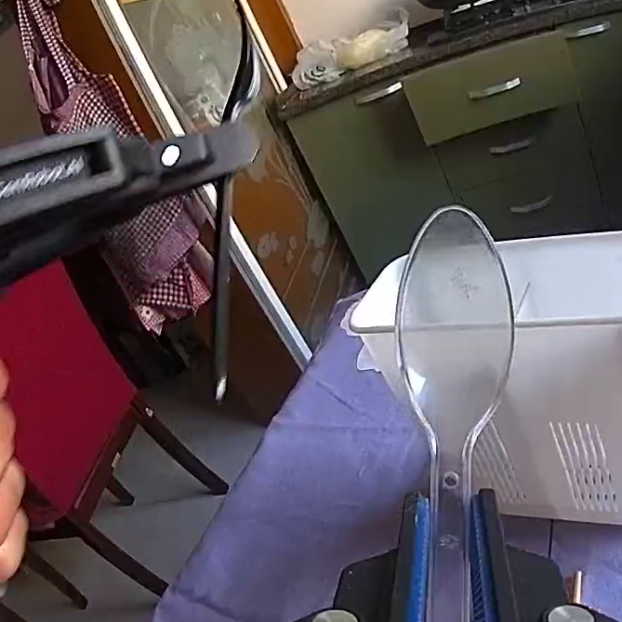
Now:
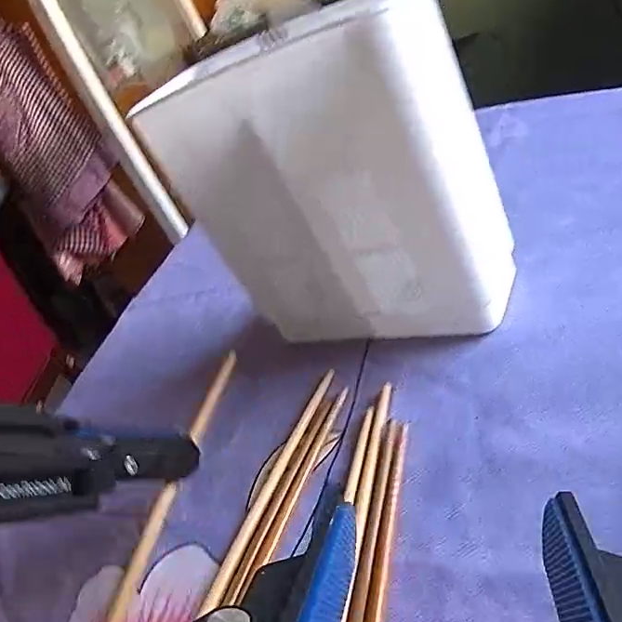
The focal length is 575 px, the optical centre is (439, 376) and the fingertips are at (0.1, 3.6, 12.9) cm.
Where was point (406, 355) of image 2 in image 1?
[590, 542]
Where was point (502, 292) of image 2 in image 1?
out of view
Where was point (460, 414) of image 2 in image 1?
out of view
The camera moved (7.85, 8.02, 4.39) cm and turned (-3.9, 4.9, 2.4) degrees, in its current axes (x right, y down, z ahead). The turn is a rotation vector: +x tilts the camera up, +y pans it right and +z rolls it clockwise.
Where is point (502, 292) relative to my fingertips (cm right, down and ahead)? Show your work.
In image 1: out of view, so can't triangulate
Estimated depth: about 26.6 cm
Right of the camera = (x - centre x) * depth / focal length = (502 - 439) * 26.6 / 575 = 2.9 cm
Down from the camera = (y - centre y) * depth / focal length = (292 - 376) * 26.6 / 575 = -3.9 cm
Offset = (right, down, depth) - fingertips = (2.9, -3.9, 26.6) - (0.1, 3.6, 12.9) = (2.8, -7.5, 13.7) cm
Would closing now pinch that exact spot? no
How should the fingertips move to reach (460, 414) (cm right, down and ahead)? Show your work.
In image 1: out of view, so can't triangulate
Estimated depth: about 24.2 cm
Right of the camera = (x - centre x) * depth / focal length = (460 - 439) * 24.2 / 575 = 0.9 cm
Down from the camera = (y - centre y) * depth / focal length = (414 - 376) * 24.2 / 575 = 1.6 cm
Offset = (right, down, depth) - fingertips = (0.9, 1.6, 24.2) - (0.1, 3.6, 12.9) = (0.8, -2.0, 11.3) cm
Would closing now pinch that exact spot? no
